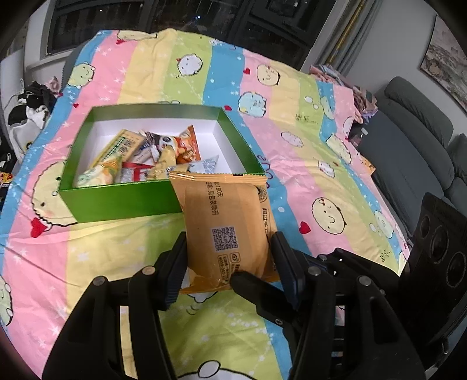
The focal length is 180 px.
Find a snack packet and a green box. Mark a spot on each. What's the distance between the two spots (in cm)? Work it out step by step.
Snack packet: at (228, 222), depth ≈ 10.7 cm
Green box: at (123, 202), depth ≈ 17.9 cm
Gap in the image plane ≈ 12.6 cm
Depth gap = 17.9 - 10.7 = 7.2 cm
Distance = sqrt(gap in the image plane^2 + depth gap^2) = sqrt(12.6^2 + 7.2^2) = 14.5 cm
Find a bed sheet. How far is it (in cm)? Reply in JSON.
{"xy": [88, 263], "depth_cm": 14.8}
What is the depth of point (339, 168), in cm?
53.2
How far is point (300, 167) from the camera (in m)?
0.42
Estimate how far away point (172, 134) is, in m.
0.35
